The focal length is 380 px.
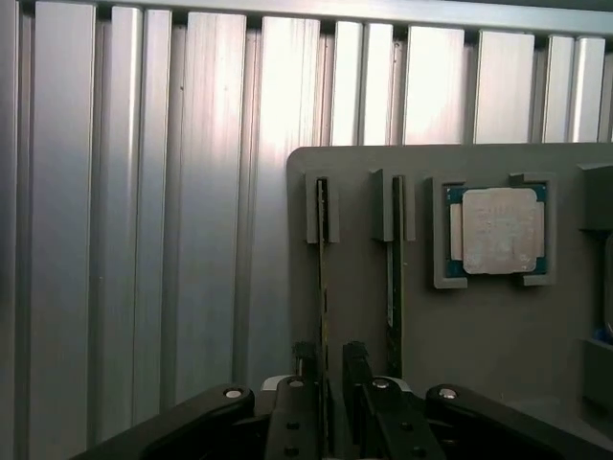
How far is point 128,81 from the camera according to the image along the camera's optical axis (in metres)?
0.201

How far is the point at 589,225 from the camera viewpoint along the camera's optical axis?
0.657ft

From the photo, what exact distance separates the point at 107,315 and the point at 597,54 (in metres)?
0.309

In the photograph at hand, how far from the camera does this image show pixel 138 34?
201 millimetres

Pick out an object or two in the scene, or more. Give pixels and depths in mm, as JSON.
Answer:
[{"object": "square silver processor chip", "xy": [497, 230], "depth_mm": 189}, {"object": "flat grey plastic holder", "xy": [498, 336], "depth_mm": 204}]

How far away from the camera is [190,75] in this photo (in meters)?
0.203

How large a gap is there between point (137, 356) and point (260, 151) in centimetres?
13.1

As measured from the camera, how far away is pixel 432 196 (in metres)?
0.192

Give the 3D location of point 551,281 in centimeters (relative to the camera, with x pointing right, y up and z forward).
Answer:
(12.7, -2.4, 19.3)

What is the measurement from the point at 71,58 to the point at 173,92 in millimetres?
57

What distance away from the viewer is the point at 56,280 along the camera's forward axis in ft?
0.666

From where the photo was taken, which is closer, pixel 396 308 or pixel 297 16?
pixel 396 308

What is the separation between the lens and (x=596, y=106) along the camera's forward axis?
0.691 ft

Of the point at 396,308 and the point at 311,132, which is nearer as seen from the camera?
the point at 396,308

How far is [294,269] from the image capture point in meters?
0.202

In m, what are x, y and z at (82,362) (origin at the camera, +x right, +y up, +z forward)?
(-0.122, -0.070, 0.205)

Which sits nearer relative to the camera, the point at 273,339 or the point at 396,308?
the point at 396,308

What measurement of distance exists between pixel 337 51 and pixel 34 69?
16.3 cm
